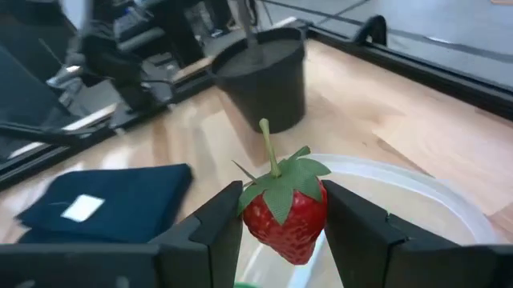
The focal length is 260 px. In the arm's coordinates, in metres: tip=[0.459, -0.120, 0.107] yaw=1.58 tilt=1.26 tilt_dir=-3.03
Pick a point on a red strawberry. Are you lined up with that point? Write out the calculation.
Red strawberry: pixel (284, 215)
Where the gripper would land, going straight down: (282, 189)
Gap right in the picture ≈ 0.002 m
Gap up in the picture ≈ -0.021 m
Picture right, in the arm's axes = (cos(yaw), sin(yaw)) = (cos(1.58), sin(1.58)) = (-0.009, 1.000)
Picture up, in the arm's axes = (-sin(yaw), cos(yaw)) = (-1.000, -0.009)
Move = gap right × picture right + gap up × picture up = 0.002 × (-0.009, 1.000) + (-0.021) × (-1.000, -0.009) = (0.021, 0.002) m
Goal = tip + move = (0.459, -0.120) + (0.021, 0.002) = (0.480, -0.118) m
Length of the move = √(0.021² + 0.002²) = 0.021 m
Lined up (within 0.02 m)? 0.021 ≥ 0.02, so no
